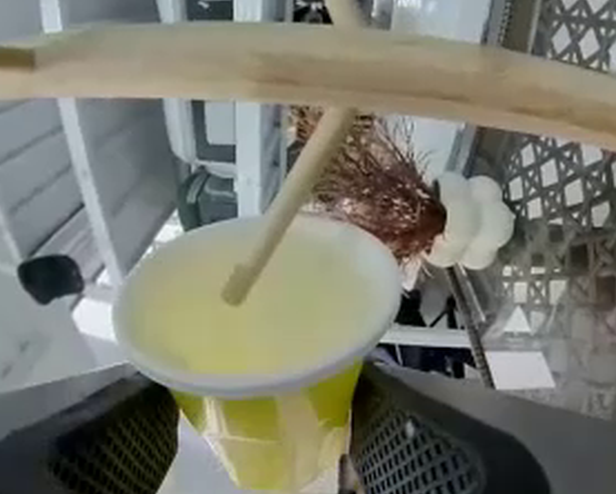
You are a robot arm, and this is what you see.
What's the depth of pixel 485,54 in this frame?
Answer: I'd estimate 7.1 centimeters.
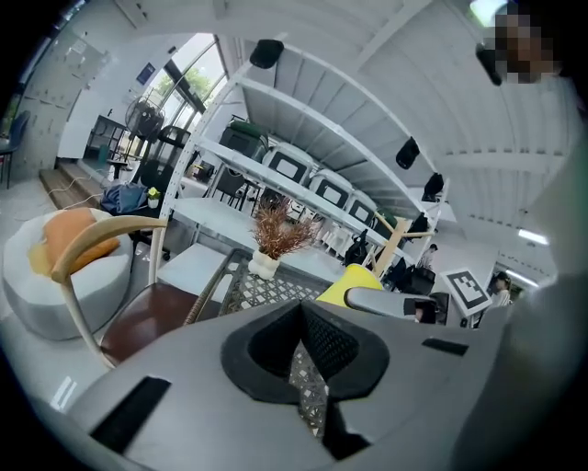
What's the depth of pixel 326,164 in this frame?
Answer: I'd estimate 123.0 centimeters.
